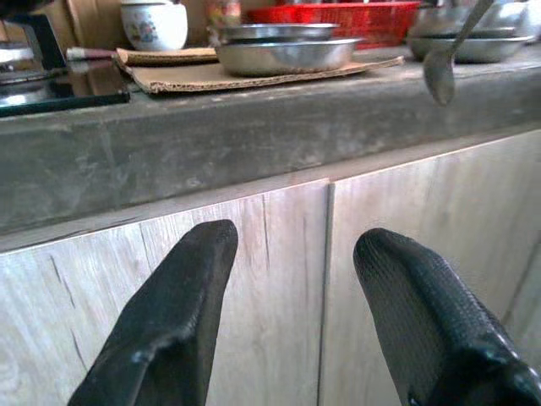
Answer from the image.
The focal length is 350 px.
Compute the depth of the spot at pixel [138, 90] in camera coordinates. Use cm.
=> 31.7 cm.
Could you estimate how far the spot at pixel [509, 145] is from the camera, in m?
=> 0.459 m.
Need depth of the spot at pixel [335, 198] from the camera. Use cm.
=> 36.5 cm.
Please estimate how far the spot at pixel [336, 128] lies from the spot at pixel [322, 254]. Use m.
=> 0.148 m.
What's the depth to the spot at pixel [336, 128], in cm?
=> 33.1 cm.
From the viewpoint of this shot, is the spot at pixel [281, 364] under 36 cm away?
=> No.
